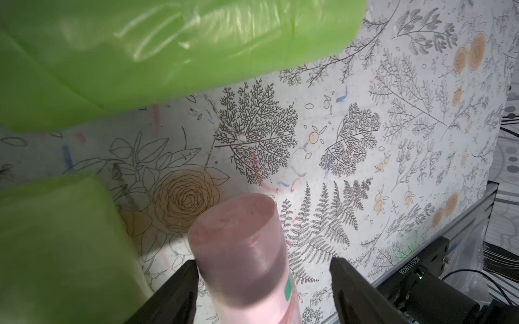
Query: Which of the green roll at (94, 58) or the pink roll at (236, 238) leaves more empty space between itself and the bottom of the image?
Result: the green roll
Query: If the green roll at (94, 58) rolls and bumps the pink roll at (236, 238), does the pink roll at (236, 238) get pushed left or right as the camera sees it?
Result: right
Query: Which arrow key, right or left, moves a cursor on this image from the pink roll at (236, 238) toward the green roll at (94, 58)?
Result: left
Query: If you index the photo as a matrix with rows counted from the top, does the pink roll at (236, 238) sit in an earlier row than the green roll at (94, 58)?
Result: no
